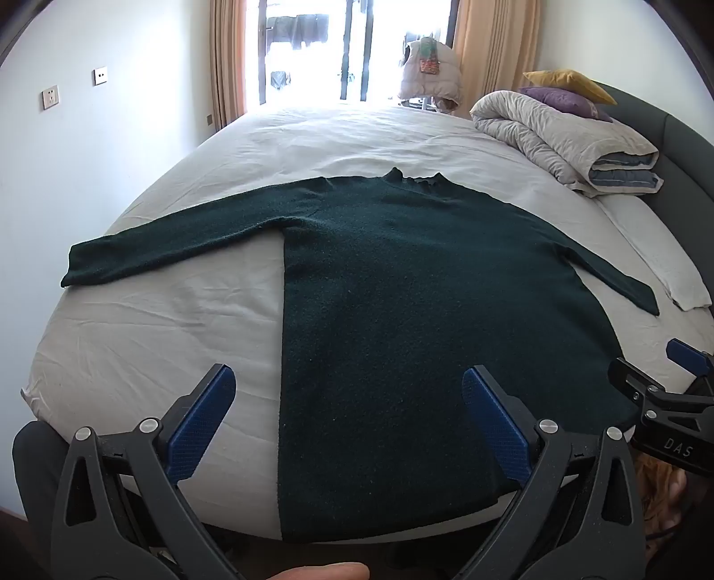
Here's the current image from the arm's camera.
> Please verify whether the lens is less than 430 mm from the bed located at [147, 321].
yes
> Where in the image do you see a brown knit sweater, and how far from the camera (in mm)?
no brown knit sweater in this image
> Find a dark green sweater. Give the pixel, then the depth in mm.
[402, 286], 351 mm
